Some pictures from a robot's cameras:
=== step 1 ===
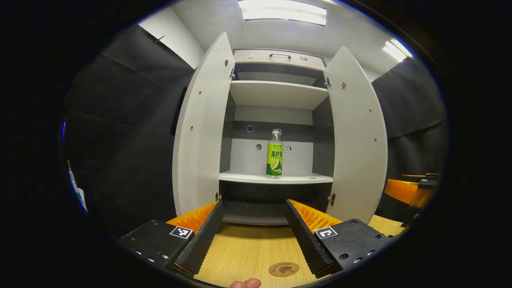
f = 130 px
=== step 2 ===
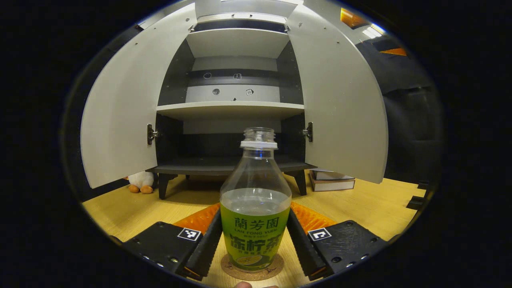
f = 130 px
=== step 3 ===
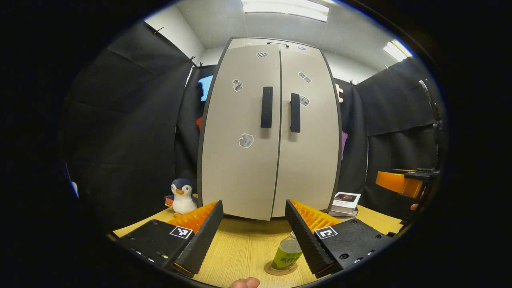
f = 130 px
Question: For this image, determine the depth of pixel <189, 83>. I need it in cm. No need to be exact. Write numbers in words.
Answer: ninety-eight centimetres

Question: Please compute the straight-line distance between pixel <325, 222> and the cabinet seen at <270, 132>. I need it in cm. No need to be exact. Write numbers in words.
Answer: thirty-two centimetres

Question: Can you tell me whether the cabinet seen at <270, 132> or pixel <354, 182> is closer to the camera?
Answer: the cabinet seen at <270, 132>

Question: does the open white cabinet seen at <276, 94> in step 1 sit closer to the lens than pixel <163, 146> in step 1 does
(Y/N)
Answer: Y

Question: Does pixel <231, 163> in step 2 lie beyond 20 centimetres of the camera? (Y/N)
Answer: Y

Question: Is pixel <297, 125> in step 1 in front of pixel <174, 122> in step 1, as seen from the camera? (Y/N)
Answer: Y

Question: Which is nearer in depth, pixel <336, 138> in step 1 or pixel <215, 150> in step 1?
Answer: pixel <215, 150> in step 1

